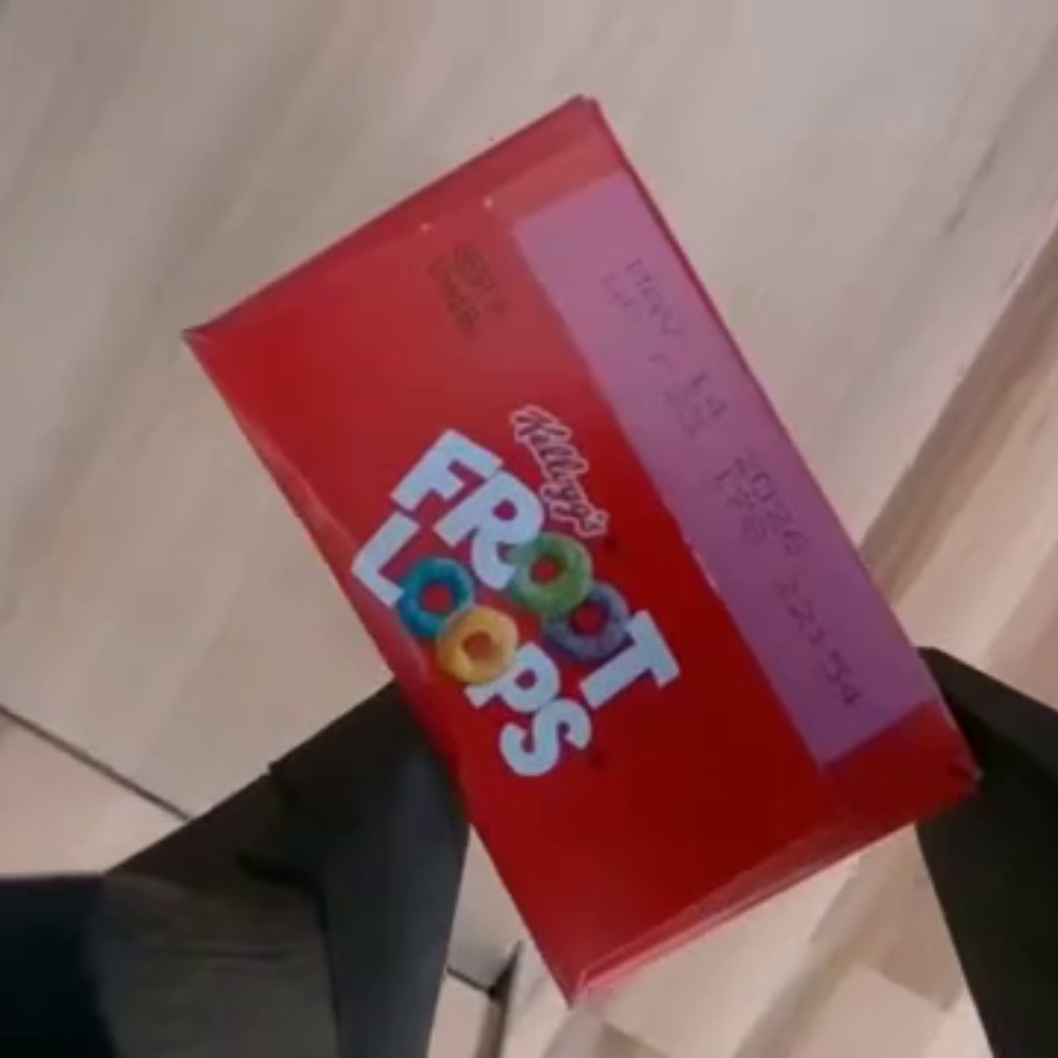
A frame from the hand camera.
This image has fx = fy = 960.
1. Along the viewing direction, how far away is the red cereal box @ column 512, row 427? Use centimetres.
8.0cm
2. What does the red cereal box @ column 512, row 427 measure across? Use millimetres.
39mm
